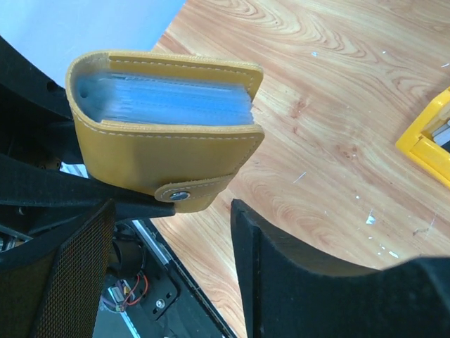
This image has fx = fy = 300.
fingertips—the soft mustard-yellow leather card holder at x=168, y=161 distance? approx 3.7 cm
